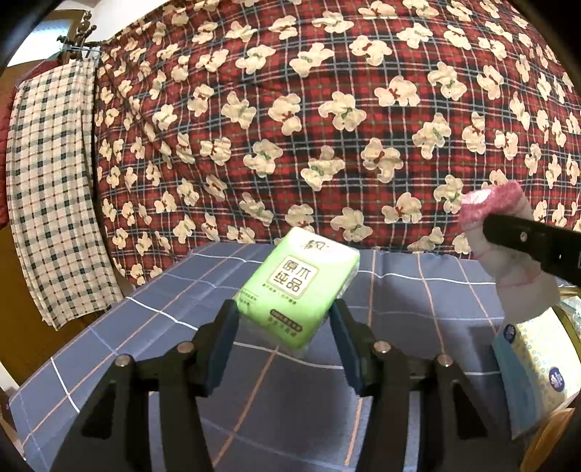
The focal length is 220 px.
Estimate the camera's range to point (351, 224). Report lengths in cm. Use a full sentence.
Point (351, 224) has a depth from the camera of 39.1 cm.
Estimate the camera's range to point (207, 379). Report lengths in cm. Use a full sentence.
Point (207, 379) has a depth from the camera of 6.5 cm.
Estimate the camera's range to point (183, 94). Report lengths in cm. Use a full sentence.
Point (183, 94) has a depth from the camera of 36.6 cm.
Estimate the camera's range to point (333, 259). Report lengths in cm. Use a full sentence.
Point (333, 259) has a depth from the camera of 12.3 cm.
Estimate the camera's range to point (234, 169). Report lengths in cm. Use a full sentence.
Point (234, 169) has a depth from the camera of 40.5 cm.
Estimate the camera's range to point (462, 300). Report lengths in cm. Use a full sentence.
Point (462, 300) has a depth from the camera of 23.6 cm.
